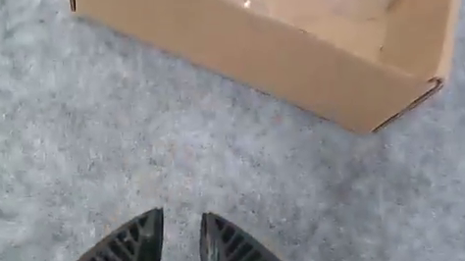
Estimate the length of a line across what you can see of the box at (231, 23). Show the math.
Real size ≈ 15.9 cm
Edge pixels: (90, 18), (454, 31)
Apparent size = √((454 - 90)² + (31 - 18)²) = 364 px
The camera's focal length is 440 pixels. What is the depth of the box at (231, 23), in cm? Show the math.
Depth = focal length × real size / apparent size = 440 × 15.9 / 364 = 19.2 cm
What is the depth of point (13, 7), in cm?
21.2
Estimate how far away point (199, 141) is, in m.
0.200
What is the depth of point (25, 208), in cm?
18.0
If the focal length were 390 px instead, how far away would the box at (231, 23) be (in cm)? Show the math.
Depth = focal length × real size / apparent size = 390 × 15.9 / 364 = 17.0 cm
